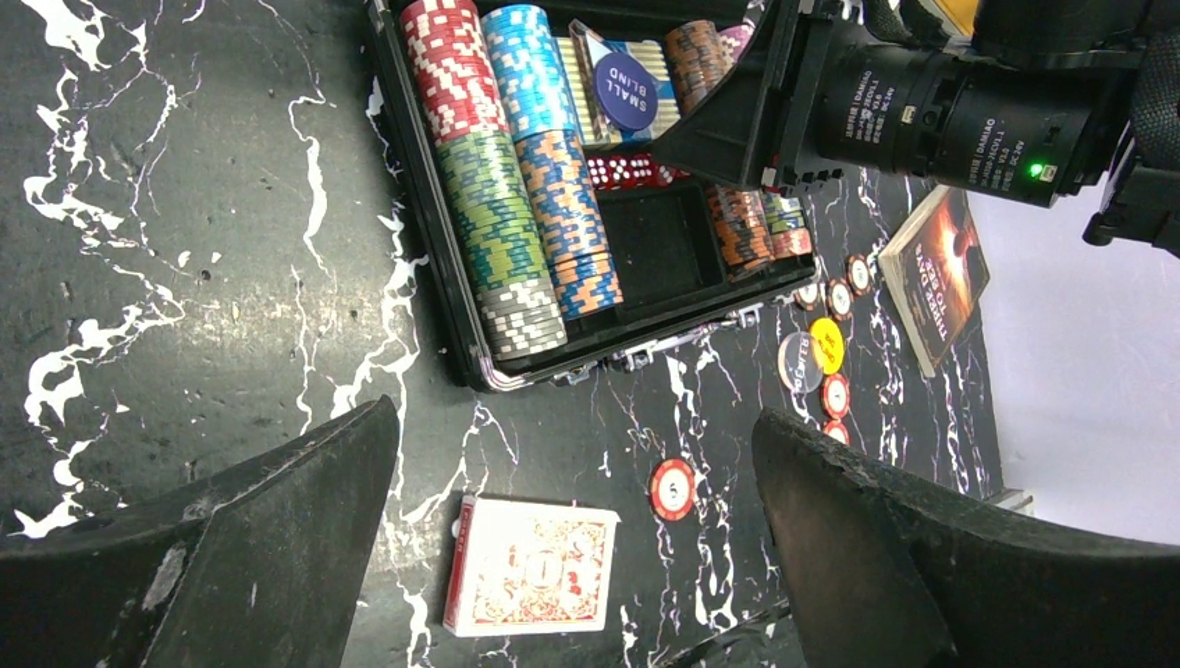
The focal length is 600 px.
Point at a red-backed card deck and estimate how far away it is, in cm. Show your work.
Position in the image: (535, 549)
Endpoints: (524, 632), (538, 504)
Size in pixels = √((538 - 524)² + (632 - 504)²) = 129 px
Real size ≈ 6.4 cm
Depth = focal length · real size / size in pixels = 600 · 6.4 / 129 = 29.8 cm
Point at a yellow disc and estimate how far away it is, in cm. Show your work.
Position in the image: (825, 330)
Endpoints: (821, 317), (837, 371)
Size in pixels = √((837 - 821)² + (371 - 317)²) = 56 px
Real size ≈ 4.9 cm
Depth = focal length · real size / size in pixels = 600 · 4.9 / 56 = 52.5 cm
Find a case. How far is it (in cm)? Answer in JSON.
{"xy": [682, 299], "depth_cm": 38.4}
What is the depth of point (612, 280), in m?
0.324
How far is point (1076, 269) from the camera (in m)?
0.679
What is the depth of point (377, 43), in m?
0.289
